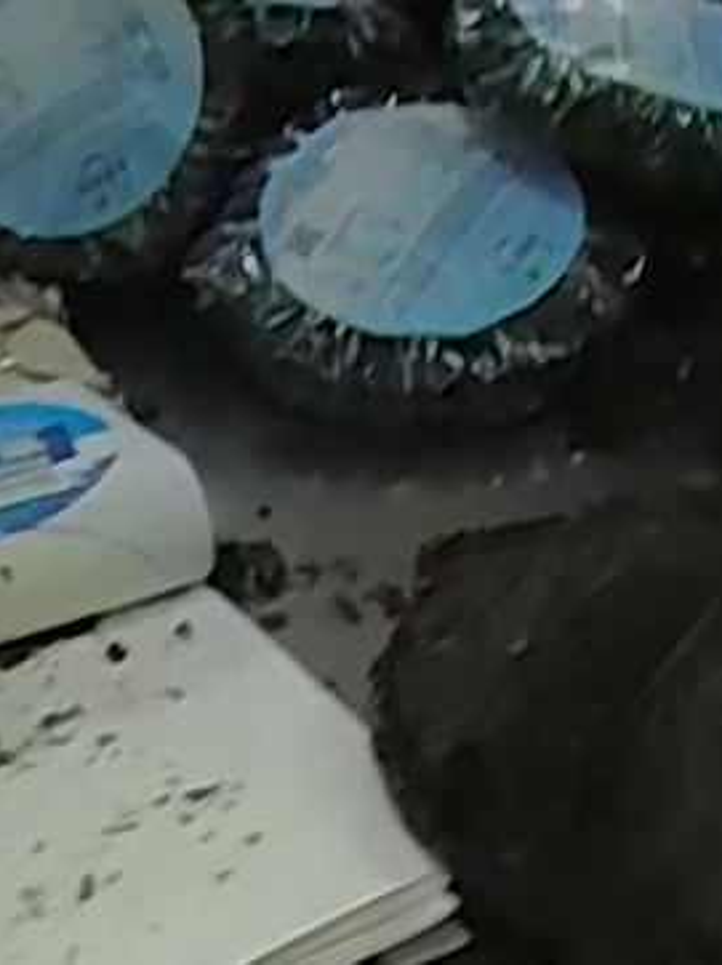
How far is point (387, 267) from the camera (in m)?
0.776
